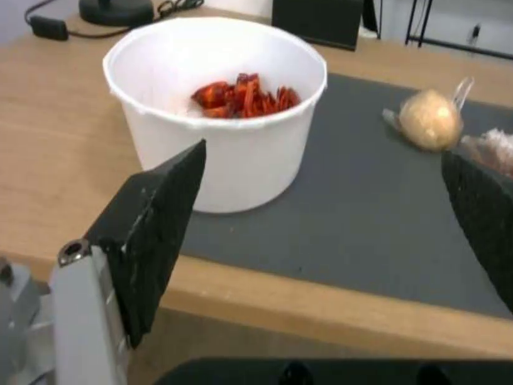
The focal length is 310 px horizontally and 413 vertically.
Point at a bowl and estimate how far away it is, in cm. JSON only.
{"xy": [170, 58], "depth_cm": 39.4}
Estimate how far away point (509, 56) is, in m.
2.96
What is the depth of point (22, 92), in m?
0.42
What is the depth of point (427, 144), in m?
0.43
